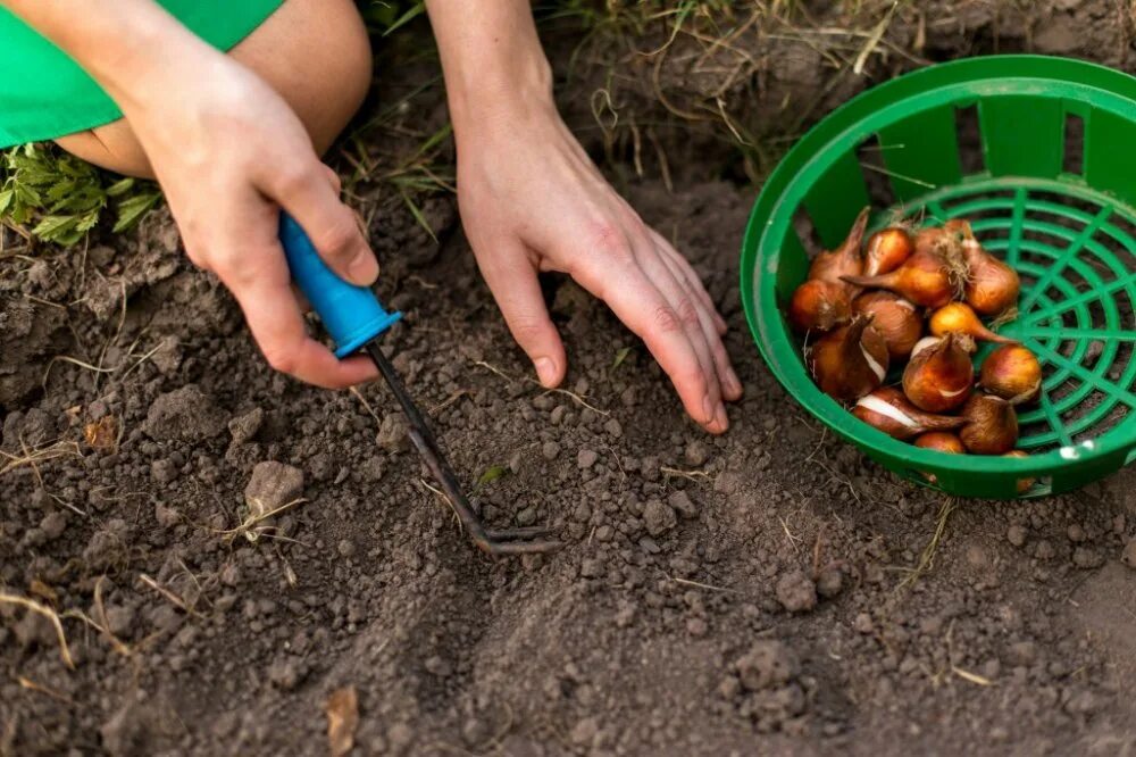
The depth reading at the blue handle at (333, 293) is 725 mm.
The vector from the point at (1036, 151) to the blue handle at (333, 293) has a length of 413 mm.
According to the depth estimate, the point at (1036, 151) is 919 mm from the camera.
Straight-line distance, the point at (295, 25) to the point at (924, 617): 426 mm.
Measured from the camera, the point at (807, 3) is 950 mm away.
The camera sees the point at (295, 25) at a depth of 860 mm.
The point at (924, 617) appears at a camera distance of 794 mm.
